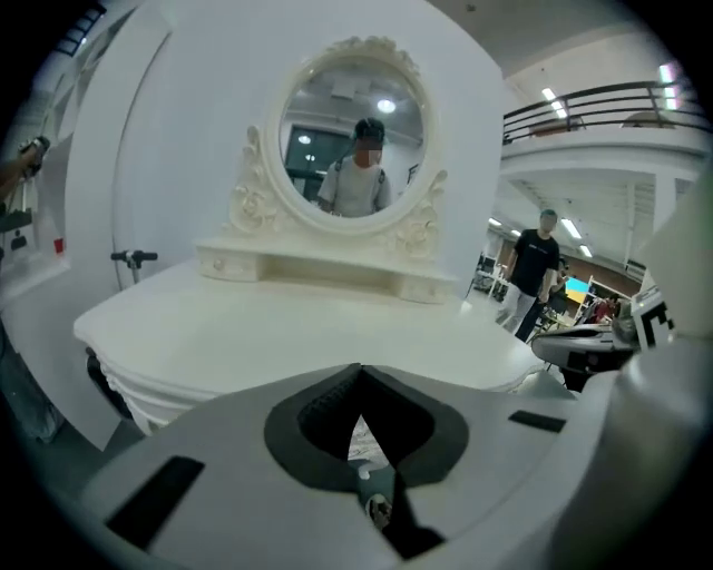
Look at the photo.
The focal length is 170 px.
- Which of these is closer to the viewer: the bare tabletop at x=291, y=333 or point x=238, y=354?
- point x=238, y=354
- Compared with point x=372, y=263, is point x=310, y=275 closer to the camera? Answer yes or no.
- no
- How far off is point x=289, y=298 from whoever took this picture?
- about 346 millimetres
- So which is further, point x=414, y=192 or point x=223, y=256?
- point x=414, y=192
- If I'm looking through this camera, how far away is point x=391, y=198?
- about 485 millimetres
